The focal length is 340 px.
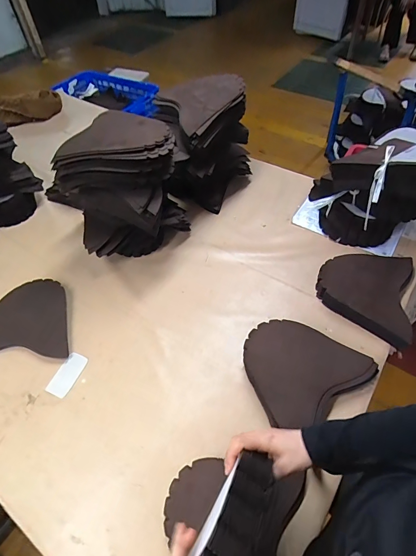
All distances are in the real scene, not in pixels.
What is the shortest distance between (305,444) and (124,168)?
24.11 inches

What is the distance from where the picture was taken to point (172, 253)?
943 millimetres

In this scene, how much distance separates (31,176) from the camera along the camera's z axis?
3.350 feet

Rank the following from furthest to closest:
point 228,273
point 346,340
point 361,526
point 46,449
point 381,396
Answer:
point 381,396, point 228,273, point 346,340, point 46,449, point 361,526

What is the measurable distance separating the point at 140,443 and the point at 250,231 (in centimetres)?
63.1

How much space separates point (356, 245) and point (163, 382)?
62.6 cm

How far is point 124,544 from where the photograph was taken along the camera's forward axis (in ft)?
1.85

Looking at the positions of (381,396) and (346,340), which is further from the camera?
(381,396)

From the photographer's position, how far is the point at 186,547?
40.7 centimetres

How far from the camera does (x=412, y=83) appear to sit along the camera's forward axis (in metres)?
2.08

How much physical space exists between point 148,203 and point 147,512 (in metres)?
0.61

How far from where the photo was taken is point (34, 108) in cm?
138.9

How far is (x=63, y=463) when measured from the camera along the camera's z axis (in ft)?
2.12

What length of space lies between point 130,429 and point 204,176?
668 mm

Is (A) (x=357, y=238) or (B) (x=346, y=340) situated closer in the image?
(B) (x=346, y=340)

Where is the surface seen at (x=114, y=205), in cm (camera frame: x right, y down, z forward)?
(-22.1, -17.3, 79.6)

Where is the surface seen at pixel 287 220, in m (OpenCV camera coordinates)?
(0.240, -0.175, 1.017)

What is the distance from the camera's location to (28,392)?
73.0 cm

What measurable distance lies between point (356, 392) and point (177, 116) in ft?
2.72

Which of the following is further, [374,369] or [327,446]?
[374,369]

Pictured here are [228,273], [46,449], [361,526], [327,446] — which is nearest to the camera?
[361,526]

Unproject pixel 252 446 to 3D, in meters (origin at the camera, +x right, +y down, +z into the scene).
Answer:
(0.061, 0.232, 0.464)

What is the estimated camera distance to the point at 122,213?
813 millimetres
